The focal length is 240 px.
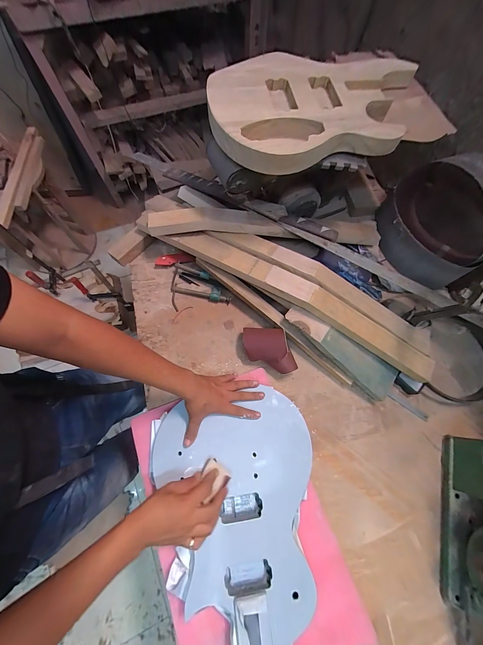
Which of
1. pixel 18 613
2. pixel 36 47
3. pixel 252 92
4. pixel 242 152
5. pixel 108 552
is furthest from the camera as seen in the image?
pixel 36 47

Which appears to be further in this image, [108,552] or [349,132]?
[349,132]

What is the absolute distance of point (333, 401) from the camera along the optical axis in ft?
1.927

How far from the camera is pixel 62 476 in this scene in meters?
0.395

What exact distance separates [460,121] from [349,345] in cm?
66.4

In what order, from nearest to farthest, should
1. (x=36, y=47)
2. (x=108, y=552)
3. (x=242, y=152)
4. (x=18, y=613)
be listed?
1. (x=18, y=613)
2. (x=108, y=552)
3. (x=242, y=152)
4. (x=36, y=47)

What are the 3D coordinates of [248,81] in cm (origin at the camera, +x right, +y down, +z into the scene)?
(1.5, -49.1, 48.8)

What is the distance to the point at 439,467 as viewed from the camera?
1.761ft

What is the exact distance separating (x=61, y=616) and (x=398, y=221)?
0.981 metres

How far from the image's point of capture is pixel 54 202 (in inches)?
59.59

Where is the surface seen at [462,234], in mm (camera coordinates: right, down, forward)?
(666, -264, 722)

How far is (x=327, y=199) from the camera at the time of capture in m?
0.769

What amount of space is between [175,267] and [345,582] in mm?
804

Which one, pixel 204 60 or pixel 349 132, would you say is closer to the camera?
pixel 349 132

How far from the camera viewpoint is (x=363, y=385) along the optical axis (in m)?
0.565

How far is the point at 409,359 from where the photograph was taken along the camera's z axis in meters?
0.550

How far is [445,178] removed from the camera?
28.31 inches

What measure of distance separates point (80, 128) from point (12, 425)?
1.494 m

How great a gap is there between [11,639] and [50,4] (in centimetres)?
160.1

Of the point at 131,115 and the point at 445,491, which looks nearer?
the point at 445,491

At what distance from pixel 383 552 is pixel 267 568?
0.800 ft

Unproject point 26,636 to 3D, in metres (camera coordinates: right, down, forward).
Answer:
(-0.235, 0.343, 0.261)

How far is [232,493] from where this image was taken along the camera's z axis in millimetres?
461
